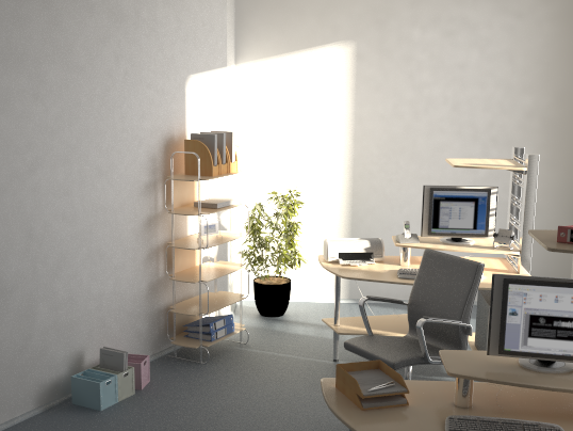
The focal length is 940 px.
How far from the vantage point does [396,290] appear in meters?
8.74

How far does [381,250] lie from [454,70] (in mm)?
2102

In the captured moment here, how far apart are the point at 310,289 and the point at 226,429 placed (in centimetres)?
312

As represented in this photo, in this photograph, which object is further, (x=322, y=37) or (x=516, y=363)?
(x=322, y=37)

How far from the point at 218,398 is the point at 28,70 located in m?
2.45

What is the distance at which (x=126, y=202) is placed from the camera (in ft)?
21.7

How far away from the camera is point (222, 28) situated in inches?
296

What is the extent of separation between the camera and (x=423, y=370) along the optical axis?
6.92 meters

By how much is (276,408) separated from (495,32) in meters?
3.99

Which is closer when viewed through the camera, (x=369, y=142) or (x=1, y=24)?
(x=1, y=24)

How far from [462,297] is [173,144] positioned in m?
2.55

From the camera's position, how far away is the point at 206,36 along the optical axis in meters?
7.34

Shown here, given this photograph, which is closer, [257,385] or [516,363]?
[516,363]

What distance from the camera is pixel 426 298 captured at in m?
5.94

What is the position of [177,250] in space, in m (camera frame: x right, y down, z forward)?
(-0.83, 0.26, 7.12)

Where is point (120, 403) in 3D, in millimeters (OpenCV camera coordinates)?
(-1097, 1247, 6142)

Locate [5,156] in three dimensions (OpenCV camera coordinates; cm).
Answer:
(-167, -36, 555)

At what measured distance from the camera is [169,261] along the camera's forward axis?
23.5 ft

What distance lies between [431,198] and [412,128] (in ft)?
5.42

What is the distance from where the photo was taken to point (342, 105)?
847 centimetres

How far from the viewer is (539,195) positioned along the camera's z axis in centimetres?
856

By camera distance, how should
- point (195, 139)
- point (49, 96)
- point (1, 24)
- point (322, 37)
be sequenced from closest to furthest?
point (1, 24) < point (49, 96) < point (195, 139) < point (322, 37)

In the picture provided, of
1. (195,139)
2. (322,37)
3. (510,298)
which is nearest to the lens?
(510,298)
